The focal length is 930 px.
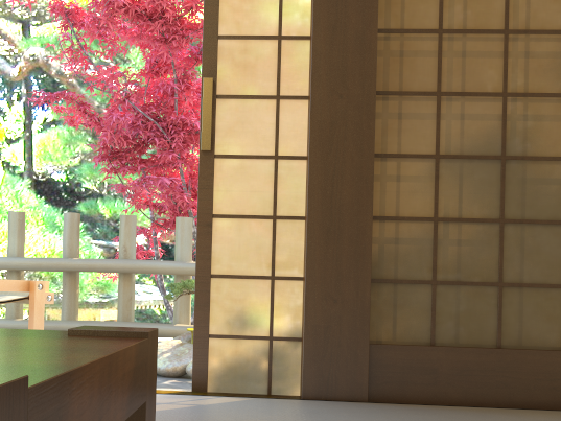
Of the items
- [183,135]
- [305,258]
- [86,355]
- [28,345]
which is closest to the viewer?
[86,355]

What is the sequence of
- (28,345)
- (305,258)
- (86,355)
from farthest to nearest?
(305,258)
(28,345)
(86,355)

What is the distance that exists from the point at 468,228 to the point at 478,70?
627 millimetres

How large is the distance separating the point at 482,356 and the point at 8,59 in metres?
7.47

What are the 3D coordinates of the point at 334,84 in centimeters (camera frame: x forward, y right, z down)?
(370, 21, -49)

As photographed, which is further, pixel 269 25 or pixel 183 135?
pixel 183 135

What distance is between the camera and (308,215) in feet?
12.0

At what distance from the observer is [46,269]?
6298 mm

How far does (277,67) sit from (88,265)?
2885 mm

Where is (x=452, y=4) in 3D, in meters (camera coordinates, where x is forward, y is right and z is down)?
(3.83, 0.68, -0.81)

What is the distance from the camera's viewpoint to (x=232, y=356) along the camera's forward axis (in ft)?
12.5

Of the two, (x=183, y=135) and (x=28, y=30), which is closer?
(x=183, y=135)

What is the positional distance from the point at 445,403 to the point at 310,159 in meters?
1.09

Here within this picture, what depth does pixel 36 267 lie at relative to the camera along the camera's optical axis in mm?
6295

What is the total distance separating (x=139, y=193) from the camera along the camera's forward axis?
7123 millimetres

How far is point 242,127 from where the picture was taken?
12.8 feet

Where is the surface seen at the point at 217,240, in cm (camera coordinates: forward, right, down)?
(385, -26, 13)

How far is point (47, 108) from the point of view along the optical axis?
9868 millimetres

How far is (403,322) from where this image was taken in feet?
12.2

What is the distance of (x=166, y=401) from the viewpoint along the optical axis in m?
3.33

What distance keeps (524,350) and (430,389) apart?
15.3 inches

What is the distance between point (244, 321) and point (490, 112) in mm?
1284

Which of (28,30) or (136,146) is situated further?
(28,30)
